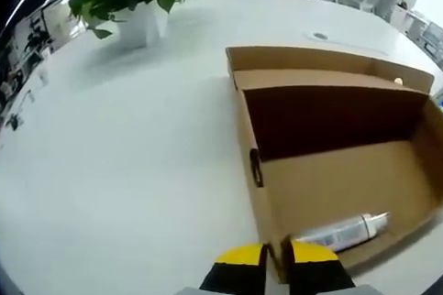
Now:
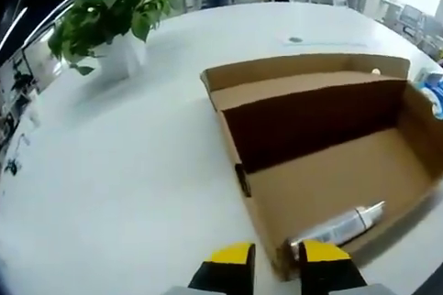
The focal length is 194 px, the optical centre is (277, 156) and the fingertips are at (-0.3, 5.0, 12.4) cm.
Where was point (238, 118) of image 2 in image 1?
[257, 102]
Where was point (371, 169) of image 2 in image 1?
[380, 178]
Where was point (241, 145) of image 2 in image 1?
[258, 130]
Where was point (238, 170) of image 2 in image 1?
[253, 156]
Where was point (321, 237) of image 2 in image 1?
[324, 239]
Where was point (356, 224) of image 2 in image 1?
[360, 231]
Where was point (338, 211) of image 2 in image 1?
[345, 215]
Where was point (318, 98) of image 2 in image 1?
[341, 96]
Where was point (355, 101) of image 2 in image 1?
[376, 106]
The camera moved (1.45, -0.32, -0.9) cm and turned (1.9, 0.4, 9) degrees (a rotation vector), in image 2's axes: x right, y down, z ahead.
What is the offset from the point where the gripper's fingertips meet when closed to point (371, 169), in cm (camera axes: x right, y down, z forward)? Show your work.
In image 1: (380, 178)
Lens distortion: too large to triangulate
Depth ~ 24.8 cm
Right of the camera ~ 13.0 cm
Down from the camera ~ 1.9 cm
Offset = (right, down, depth) - fingertips = (13.0, 1.9, 24.8) - (-0.3, 5.0, 12.4) = (13.3, -3.1, 12.4) cm
Is that point where the fingertips would close? no
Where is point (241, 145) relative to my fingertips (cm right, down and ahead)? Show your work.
In image 1: (258, 130)
Lens distortion: small
Corrected for the turn = (258, 130) rotated by (-1.9, -0.4, -9) degrees = (253, 140)
Parallax in x = 253 - 241 = 12 px
Pixels from centre = 253 - 277 = -24 px
Depth = (focal length * move right - pixels from centre * move ahead) / parallax = (194 * 1.45 - (-24) * (-0.9)) / 12 = (281.3 - 21.6) / 12 = 259.7 / 12 = 21.6 cm
Right of the camera = (x - centre x) * depth / focal length = (241 - 277) * 21.6 / 194 = -4.0 cm
Down from the camera = (y - centre y) * depth / focal length = (145 - 156) * 21.6 / 194 = -1.2 cm
Offset = (right, down, depth) - fingertips = (-4.0, -1.2, 21.6) - (-0.3, 5.0, 12.4) = (-3.7, -6.2, 9.2) cm
Is that point where the fingertips would close? no
